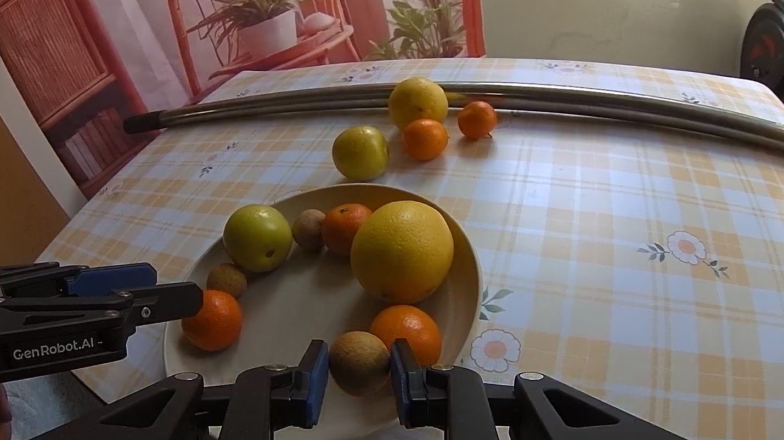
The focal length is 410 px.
If pixel rows were numbered from the bottom of the photo upward, which of the small brown round fruit at 357,355 or the big yellow fruit at 404,247 would sit on a lower-numbered row?

the small brown round fruit

If you convert top-origin pixel y to y-up coordinates using y' = height - y, which has the smaller y', the big yellow fruit at 404,247 or the small brown round fruit at 357,355?

the small brown round fruit

Suppose a depth sensor read the small brown round fruit at 357,355 as exactly as far away as the big yellow fruit at 404,247, and the reading for the big yellow fruit at 404,247 was accurate. Was the reading for the small brown round fruit at 357,355 too high or too low?

too high

